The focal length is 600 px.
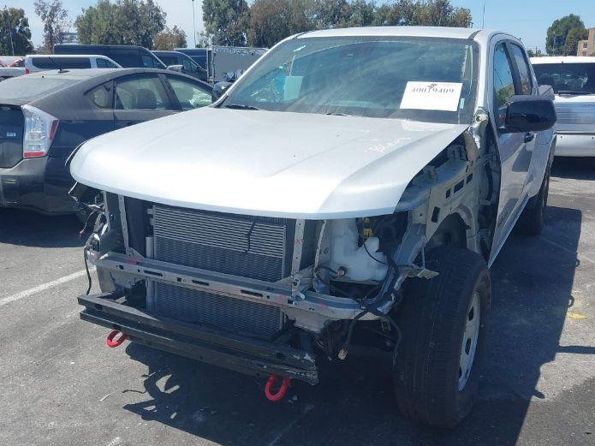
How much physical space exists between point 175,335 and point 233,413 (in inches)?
25.5

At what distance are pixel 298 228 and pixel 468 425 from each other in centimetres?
146

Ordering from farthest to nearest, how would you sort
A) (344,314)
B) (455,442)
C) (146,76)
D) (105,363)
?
(146,76), (105,363), (455,442), (344,314)

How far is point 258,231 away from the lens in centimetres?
275

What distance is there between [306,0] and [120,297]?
53300mm

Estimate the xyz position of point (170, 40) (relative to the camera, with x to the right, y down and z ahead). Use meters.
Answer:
(-12.32, -17.74, 58.45)

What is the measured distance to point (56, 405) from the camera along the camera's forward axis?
11.0 feet

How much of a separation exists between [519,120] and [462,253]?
3.91ft

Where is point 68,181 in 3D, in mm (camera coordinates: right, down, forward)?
(-2239, -410, 5908)

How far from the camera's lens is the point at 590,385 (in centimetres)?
357

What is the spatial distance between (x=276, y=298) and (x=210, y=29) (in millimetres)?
57384

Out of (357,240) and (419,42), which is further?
(419,42)

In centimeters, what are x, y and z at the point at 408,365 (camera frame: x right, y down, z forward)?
(52, 66, 281)

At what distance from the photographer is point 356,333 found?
3.03 meters

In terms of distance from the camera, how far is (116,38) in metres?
52.7

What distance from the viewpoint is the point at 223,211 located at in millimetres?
2530

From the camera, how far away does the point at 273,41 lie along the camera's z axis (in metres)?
52.8

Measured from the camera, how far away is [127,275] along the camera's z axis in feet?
10.3

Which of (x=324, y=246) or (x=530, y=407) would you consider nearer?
(x=324, y=246)

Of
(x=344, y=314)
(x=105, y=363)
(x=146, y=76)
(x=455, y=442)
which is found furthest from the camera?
(x=146, y=76)

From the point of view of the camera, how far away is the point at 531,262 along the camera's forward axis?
5.69m

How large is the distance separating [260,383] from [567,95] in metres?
7.91

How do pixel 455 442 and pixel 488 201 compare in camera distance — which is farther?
pixel 488 201
